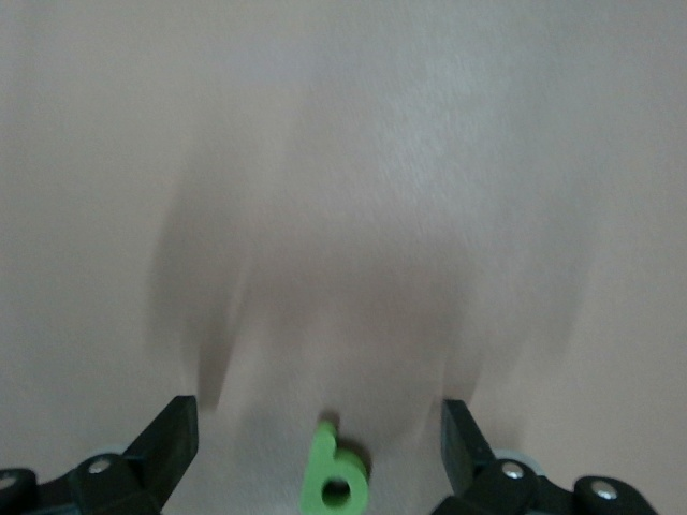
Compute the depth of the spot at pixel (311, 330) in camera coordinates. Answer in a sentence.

Seen from the camera, the spot at pixel (311, 330) lies at a depth of 157 mm.

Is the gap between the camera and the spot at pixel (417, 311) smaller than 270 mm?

yes

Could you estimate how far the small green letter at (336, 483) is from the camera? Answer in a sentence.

The camera sees the small green letter at (336, 483) at a depth of 157 mm.

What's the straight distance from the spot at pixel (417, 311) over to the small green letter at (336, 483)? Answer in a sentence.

Between the spot at pixel (417, 311) and the small green letter at (336, 483), the distance is 72 mm.

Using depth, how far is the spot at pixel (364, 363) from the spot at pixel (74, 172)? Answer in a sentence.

The vector from the spot at pixel (364, 363) to the spot at pixel (74, 172) has a length of 134 mm.

